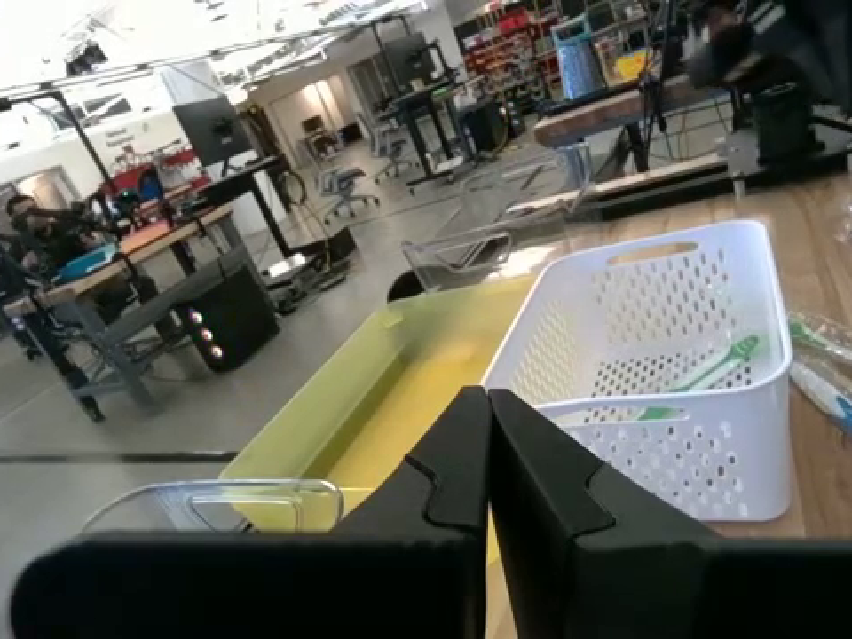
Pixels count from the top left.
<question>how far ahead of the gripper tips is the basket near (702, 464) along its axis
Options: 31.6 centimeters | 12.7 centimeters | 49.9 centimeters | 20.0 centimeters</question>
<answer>12.7 centimeters</answer>
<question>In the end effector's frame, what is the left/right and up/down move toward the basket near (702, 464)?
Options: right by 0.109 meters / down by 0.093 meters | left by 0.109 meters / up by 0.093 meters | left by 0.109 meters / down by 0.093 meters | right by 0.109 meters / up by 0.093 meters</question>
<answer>right by 0.109 meters / down by 0.093 meters</answer>
